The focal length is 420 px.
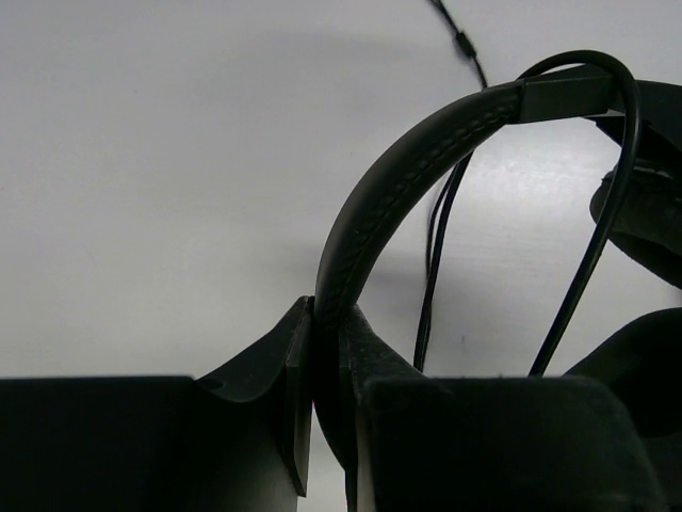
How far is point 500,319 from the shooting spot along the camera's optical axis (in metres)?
0.320

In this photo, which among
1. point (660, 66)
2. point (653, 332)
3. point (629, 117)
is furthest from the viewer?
point (660, 66)

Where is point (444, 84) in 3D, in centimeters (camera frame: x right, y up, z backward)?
(7.7, 13.6, -31.9)

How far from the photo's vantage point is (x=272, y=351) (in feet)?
0.308

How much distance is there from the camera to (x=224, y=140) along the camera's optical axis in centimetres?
32.0

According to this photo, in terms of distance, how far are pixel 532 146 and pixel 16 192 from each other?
0.403 metres

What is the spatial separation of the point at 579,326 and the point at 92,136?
1.331ft

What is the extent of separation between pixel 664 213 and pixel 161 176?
1.029ft

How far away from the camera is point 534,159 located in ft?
1.045

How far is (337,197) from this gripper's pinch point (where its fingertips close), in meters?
0.183

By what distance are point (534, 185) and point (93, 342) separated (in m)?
0.364

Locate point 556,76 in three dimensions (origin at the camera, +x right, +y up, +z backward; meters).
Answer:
(0.053, 0.046, -0.103)

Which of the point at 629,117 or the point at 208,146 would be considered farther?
the point at 208,146

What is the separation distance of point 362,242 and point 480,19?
0.966 feet

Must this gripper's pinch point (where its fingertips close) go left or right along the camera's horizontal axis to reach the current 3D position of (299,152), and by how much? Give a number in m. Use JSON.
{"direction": "left", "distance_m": 0.028}

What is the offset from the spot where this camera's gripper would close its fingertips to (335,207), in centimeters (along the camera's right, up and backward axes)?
(-0.1, 5.8, -17.1)

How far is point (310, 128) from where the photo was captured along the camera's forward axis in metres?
0.320

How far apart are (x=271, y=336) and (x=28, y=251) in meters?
0.318

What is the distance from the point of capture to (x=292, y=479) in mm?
80

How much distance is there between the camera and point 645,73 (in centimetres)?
31.7

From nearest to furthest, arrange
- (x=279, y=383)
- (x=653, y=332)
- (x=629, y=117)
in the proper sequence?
1. (x=279, y=383)
2. (x=629, y=117)
3. (x=653, y=332)

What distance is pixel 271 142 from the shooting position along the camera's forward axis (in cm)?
32.0

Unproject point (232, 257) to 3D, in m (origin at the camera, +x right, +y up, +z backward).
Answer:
(-0.086, 0.003, -0.321)

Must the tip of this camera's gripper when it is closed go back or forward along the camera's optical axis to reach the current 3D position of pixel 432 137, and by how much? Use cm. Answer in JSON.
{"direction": "back", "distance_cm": 4.5}

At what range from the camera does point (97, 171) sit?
322 millimetres

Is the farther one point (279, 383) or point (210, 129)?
point (210, 129)

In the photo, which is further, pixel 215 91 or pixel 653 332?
pixel 215 91
